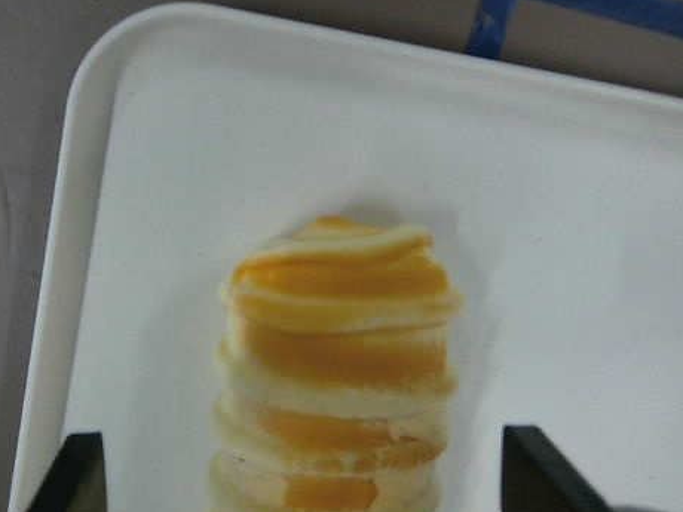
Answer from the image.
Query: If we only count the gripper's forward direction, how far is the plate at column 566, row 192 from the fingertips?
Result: 4.7 centimetres
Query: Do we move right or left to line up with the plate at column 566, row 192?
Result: Right
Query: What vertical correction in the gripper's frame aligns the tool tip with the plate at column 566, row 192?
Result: 5.5 centimetres up
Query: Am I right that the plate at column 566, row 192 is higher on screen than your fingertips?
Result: Yes
